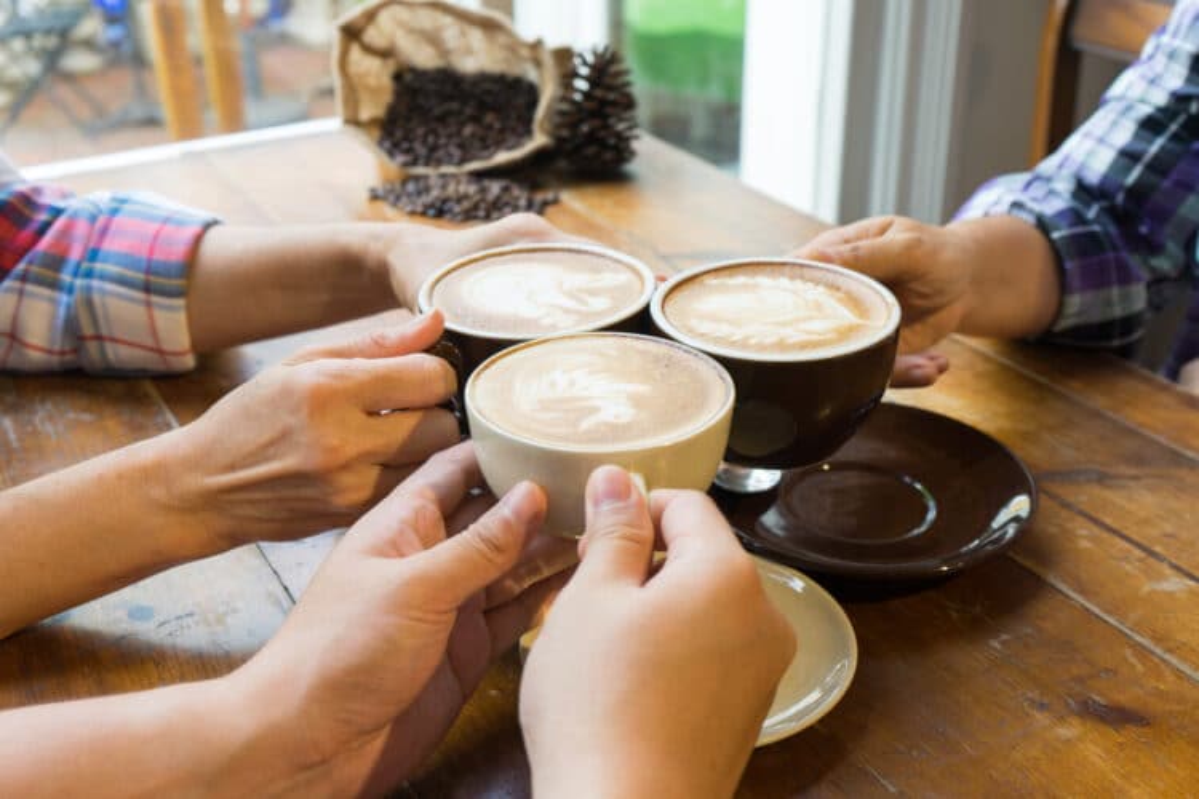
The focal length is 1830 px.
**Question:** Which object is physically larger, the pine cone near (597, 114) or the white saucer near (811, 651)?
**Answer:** white saucer

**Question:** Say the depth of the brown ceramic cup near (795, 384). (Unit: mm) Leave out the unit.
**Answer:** 804

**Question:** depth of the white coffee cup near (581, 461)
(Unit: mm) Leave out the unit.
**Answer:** 727

